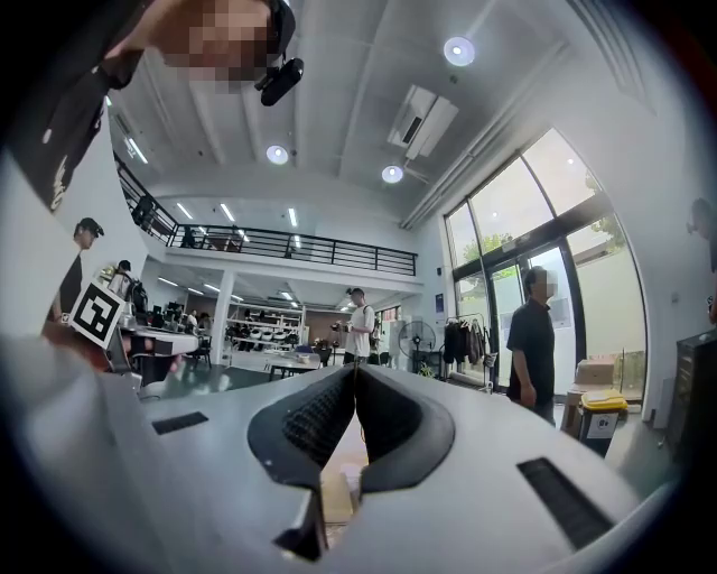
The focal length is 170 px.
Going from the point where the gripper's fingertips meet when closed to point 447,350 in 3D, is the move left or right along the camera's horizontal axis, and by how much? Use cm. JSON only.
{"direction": "right", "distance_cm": 179.8}

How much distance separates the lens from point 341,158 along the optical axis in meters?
4.166

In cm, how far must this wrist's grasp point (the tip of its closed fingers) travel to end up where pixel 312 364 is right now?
207.6

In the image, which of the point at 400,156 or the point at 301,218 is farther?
the point at 301,218

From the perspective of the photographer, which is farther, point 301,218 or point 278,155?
point 301,218

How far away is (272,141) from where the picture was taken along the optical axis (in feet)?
11.854

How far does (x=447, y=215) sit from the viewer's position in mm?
4120

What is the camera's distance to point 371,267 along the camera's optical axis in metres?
4.626

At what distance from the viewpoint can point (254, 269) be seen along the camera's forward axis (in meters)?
3.583

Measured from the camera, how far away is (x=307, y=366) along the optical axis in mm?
1782

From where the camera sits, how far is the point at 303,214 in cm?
570.4

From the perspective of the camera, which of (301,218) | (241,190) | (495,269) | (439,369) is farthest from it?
(301,218)

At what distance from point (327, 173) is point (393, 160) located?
6.720 ft

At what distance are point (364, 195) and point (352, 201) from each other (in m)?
0.479

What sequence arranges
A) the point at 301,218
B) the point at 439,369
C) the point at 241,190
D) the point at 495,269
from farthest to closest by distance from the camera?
1. the point at 301,218
2. the point at 241,190
3. the point at 439,369
4. the point at 495,269

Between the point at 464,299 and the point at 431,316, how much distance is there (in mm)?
893

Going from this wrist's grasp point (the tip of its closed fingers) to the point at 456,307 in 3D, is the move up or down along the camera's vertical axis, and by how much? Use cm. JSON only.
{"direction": "down", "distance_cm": 52.1}

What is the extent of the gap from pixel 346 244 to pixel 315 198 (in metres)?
1.665

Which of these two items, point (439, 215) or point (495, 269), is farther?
point (439, 215)

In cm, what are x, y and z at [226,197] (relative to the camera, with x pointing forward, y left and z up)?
(391.9, 388.9, 250.9)

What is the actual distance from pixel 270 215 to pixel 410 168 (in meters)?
5.139

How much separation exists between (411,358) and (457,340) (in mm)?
1326

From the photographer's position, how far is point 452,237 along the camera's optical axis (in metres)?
3.955

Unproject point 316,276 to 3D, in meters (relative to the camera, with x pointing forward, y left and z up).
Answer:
(3.953, 1.006, 0.154)

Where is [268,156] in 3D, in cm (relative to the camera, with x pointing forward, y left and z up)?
(298.5, 202.0, 283.1)

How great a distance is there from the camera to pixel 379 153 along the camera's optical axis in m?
3.892

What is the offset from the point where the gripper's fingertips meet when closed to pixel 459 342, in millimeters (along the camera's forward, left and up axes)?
(2739, -1943, -1090)
